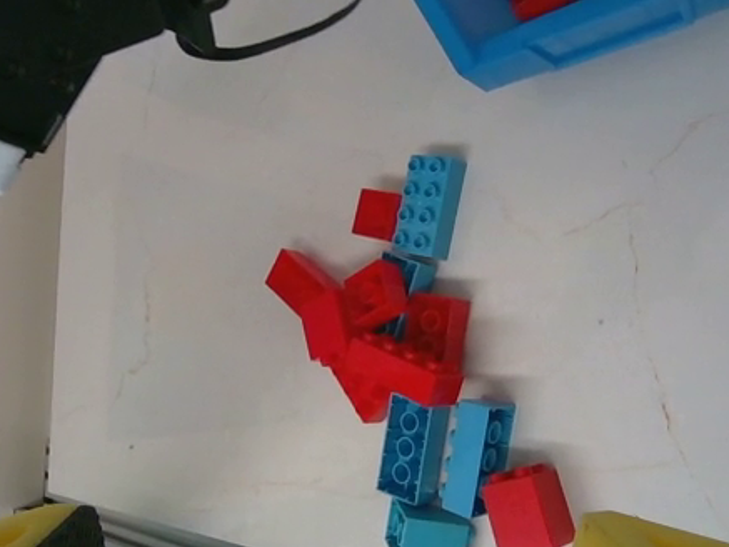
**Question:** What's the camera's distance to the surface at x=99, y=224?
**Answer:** roughly 72.3 cm

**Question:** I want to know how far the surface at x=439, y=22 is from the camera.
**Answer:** roughly 35.0 cm

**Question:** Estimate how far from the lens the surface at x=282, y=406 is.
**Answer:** roughly 50.3 cm

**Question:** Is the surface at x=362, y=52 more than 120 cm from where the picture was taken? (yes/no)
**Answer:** no

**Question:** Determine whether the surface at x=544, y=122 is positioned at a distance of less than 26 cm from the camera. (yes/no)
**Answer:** no

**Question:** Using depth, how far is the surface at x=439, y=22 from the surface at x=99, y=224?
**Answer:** roughly 50.8 cm

